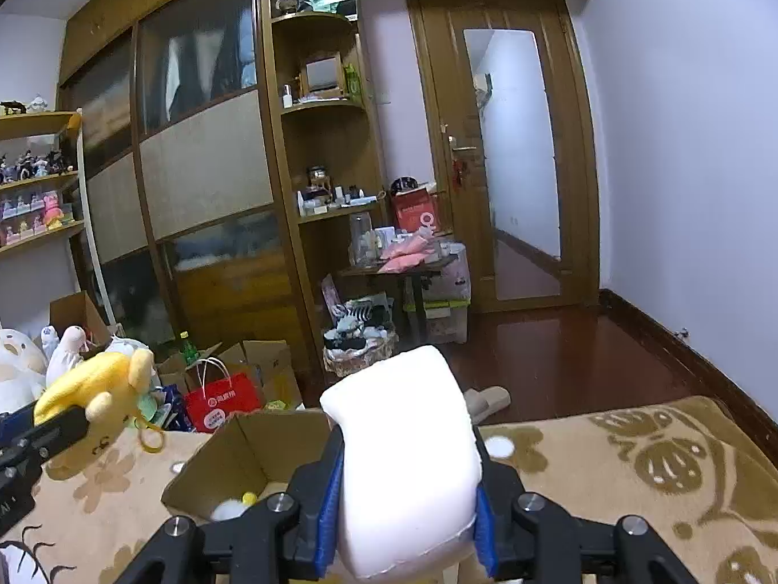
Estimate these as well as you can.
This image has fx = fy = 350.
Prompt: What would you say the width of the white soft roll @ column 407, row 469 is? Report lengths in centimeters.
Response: 3.8 cm

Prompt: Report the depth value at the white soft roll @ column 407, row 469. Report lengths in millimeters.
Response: 93 mm

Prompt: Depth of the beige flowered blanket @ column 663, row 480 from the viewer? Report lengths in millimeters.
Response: 281 mm

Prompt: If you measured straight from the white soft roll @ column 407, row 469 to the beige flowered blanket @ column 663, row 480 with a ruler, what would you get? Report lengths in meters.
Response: 0.350 m

